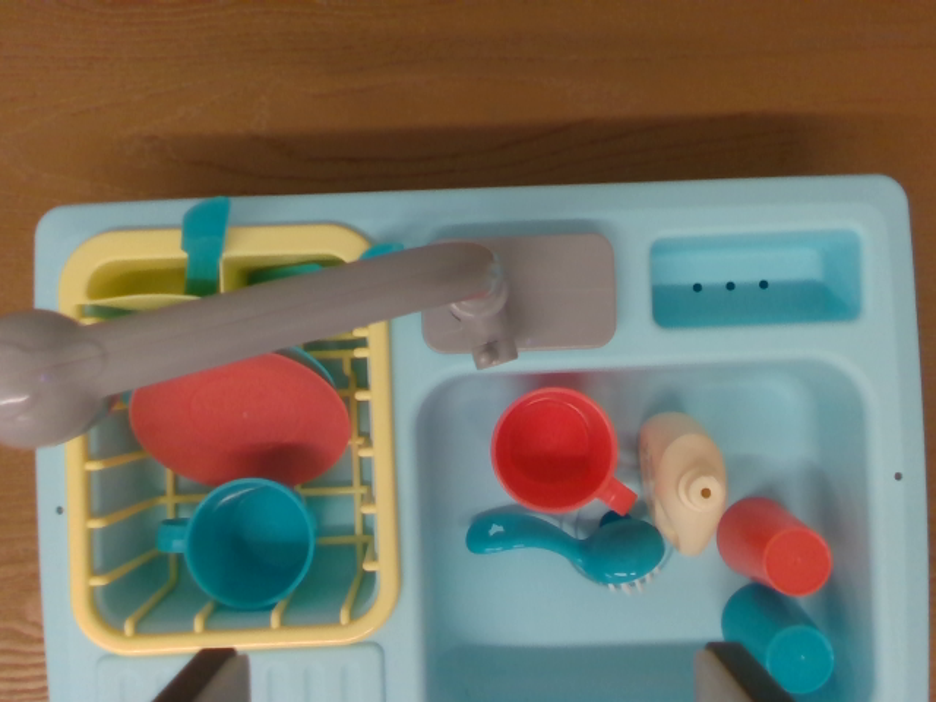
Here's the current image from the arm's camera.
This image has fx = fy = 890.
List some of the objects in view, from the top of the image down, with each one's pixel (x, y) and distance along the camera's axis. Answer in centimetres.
1. light blue toy sink: [777, 315]; 43.9 cm
2. grey toy faucet: [59, 375]; 20.1 cm
3. red plate: [274, 417]; 42.4 cm
4. red cup: [555, 449]; 45.3 cm
5. beige plastic bottle: [682, 468]; 37.3 cm
6. red cup: [758, 538]; 41.5 cm
7. teal cup: [249, 543]; 44.8 cm
8. teal scrub brush: [623, 555]; 42.9 cm
9. yellow dish rack: [129, 597]; 40.9 cm
10. teal cup: [772, 626]; 41.3 cm

